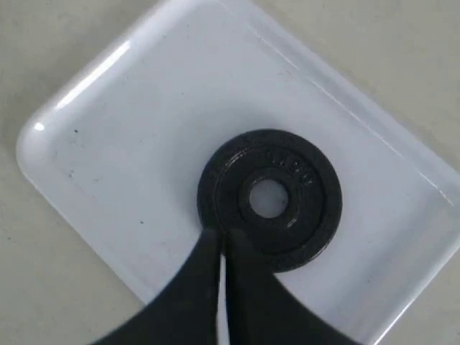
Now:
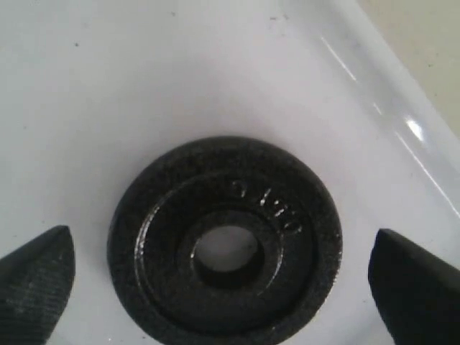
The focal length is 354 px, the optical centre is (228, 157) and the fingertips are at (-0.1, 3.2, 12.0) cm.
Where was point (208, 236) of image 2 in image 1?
[257, 192]
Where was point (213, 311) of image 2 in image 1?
[263, 236]
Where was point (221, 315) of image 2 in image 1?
[269, 239]
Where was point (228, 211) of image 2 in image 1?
[267, 168]
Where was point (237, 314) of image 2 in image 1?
[279, 238]
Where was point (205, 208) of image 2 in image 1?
[253, 168]
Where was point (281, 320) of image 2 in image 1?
[308, 241]
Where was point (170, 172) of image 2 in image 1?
[232, 146]
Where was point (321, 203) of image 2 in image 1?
[322, 160]
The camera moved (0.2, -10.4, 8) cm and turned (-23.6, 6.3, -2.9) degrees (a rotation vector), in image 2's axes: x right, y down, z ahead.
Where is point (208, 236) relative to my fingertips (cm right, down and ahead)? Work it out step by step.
Match in image 1: (257, 192)
Lens distortion: small
Without the rotation = (257, 192) rotated by (23.6, -6.3, 2.9) degrees = (220, 43)
Shift in y = 43 - 236 = -193 px
Pixels from centre = 43 - 157 = -114 px
Depth = (focal length × move down - pixels from centre × move ahead) / shift = (354 × (-10.4) - (-114) × 8) / (-193) = (-3681.6 - (-912)) / (-193) = -2769.6 / (-193) = 14.4 cm
Right of the camera = (x - centre x) × depth / focal length = (208 - 228) × 14.4 / 354 = -0.8 cm
Down from the camera = (y - centre y) × depth / focal length = (236 - 157) × 14.4 / 354 = 3.2 cm
Offset = (right, down, depth) - fingertips = (-0.8, 3.2, 14.4) - (-0.1, 3.2, 12.0) = (-0.7, 0.0, 2.4) cm
Between the fingers? no
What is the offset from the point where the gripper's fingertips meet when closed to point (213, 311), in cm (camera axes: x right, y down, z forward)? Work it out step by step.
Match in image 1: (263, 236)
Lens distortion: small
Without the rotation = (263, 236) rotated by (23.6, -6.3, 2.9) degrees = (223, 89)
Shift in y = 89 - 311 = -222 px
Pixels from centre = 89 - 157 = -68 px
Depth = (focal length × move down - pixels from centre × move ahead) / shift = (354 × (-10.4) - (-68) × 8) / (-222) = (-3681.6 - (-544)) / (-222) = -3137.6 / (-222) = 14.1 cm
Right of the camera = (x - centre x) × depth / focal length = (213 - 228) × 14.1 / 354 = -0.6 cm
Down from the camera = (y - centre y) × depth / focal length = (311 - 157) × 14.1 / 354 = 6.1 cm
Offset = (right, down, depth) - fingertips = (-0.6, 6.1, 14.1) - (-0.1, 3.2, 12.0) = (-0.5, 2.9, 2.1) cm
Between the fingers? no
